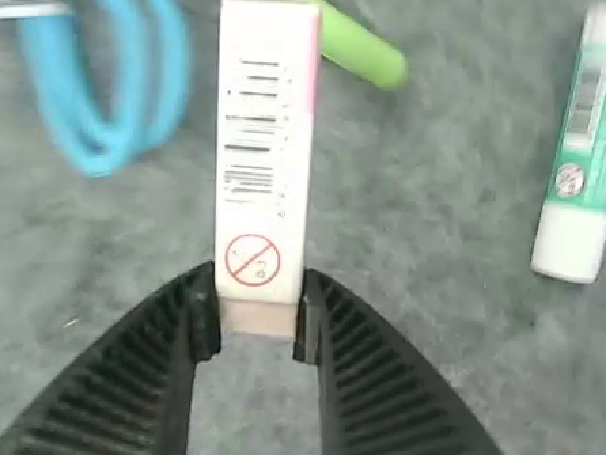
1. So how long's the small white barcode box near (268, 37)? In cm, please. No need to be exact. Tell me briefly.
I'd say 6 centimeters.
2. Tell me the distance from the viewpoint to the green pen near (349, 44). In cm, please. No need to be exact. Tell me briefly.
About 18 centimeters from the camera.
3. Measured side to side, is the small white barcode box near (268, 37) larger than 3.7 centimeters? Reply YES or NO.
NO
